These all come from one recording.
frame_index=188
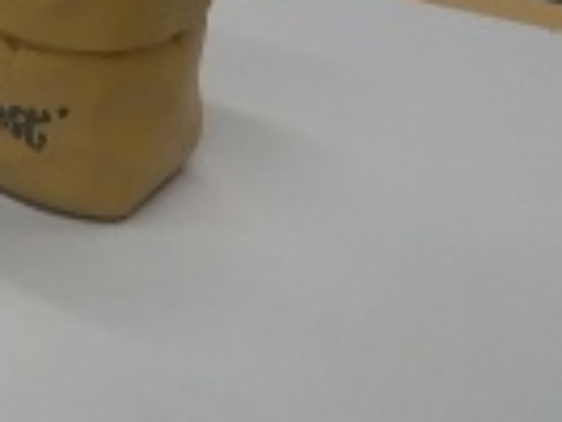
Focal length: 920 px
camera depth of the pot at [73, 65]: 246 mm
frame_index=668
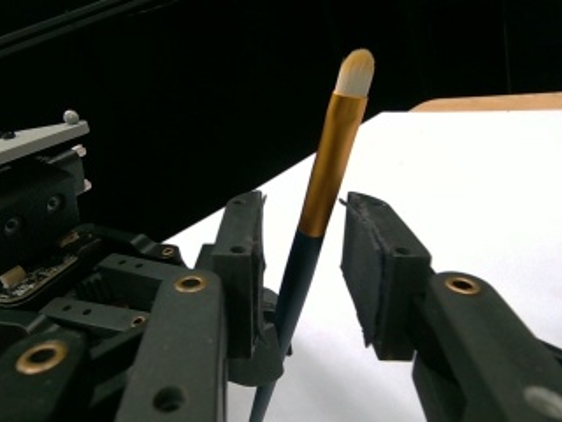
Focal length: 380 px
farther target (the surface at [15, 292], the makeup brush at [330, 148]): the surface at [15, 292]
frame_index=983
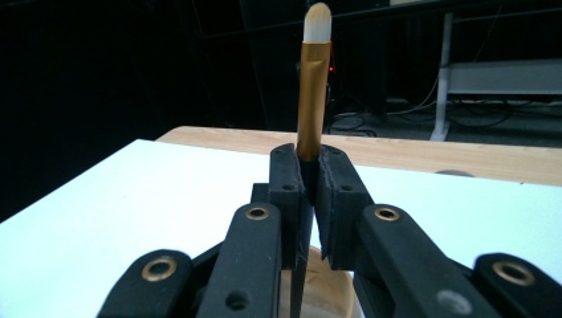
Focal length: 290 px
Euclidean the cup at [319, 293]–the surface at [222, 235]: 146 mm
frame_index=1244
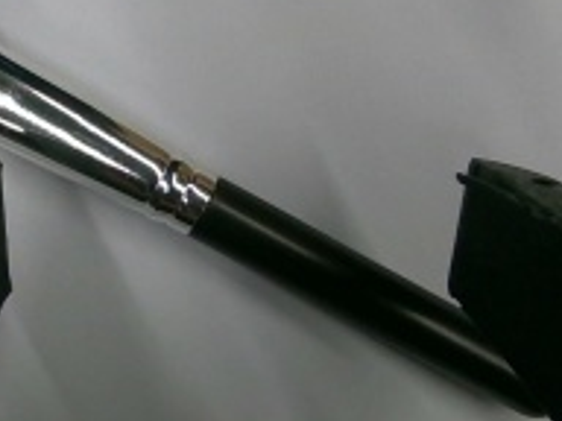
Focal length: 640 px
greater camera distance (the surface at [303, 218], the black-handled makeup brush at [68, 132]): the surface at [303, 218]
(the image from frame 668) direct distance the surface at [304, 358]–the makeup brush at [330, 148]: 186 mm
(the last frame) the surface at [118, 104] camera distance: 111 mm
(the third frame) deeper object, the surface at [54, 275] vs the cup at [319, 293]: the surface at [54, 275]
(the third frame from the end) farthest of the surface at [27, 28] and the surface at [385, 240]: the surface at [27, 28]
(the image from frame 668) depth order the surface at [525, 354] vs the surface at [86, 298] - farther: the surface at [86, 298]
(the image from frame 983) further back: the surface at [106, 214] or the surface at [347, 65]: the surface at [347, 65]
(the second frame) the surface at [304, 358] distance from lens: 236 mm
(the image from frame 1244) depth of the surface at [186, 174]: 106 mm
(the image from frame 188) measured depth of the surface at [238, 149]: 326 mm
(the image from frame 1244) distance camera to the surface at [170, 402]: 114 mm
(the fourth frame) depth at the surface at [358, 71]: 124 mm
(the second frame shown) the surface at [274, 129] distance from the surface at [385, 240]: 1203 mm
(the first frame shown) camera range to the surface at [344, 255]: 282 mm
